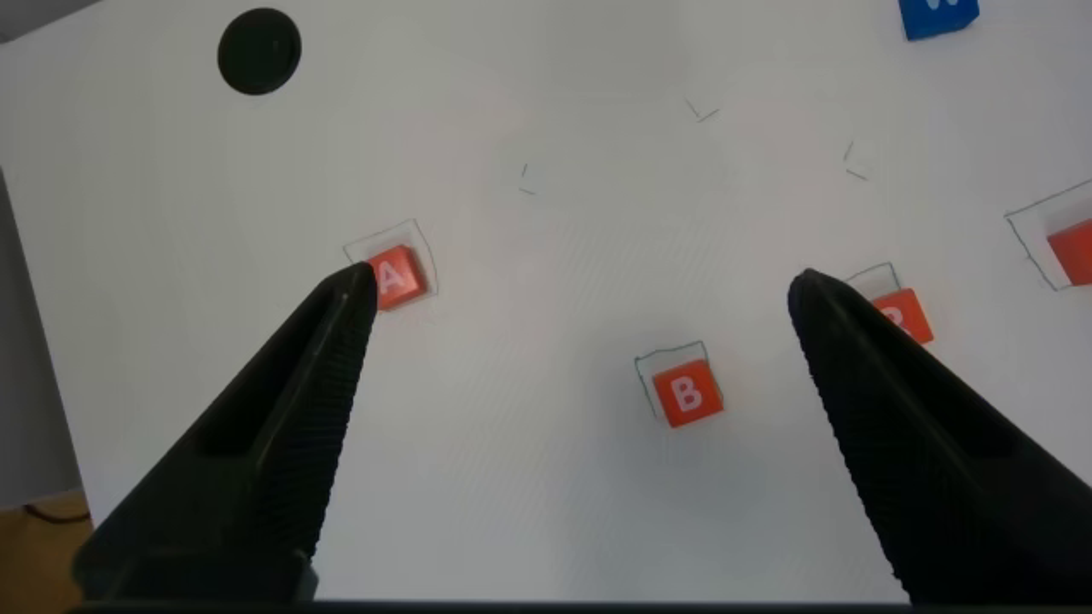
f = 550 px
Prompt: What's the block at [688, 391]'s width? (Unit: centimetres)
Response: 3.1

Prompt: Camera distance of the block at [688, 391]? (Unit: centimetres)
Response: 29.7

